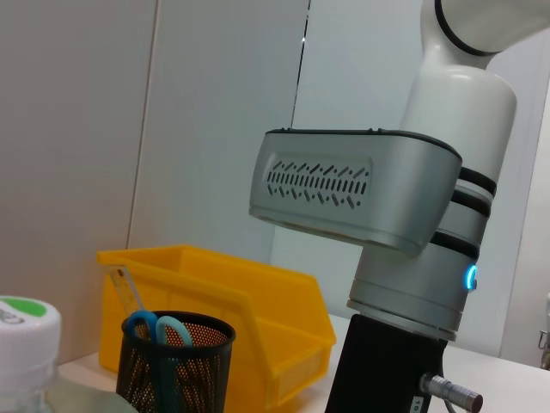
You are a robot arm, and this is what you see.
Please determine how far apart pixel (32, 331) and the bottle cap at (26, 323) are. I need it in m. roughly 0.003m
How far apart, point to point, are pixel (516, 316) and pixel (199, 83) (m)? roughly 2.165m
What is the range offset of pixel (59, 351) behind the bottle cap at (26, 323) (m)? roughly 0.403m
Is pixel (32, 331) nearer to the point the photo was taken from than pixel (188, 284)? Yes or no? yes
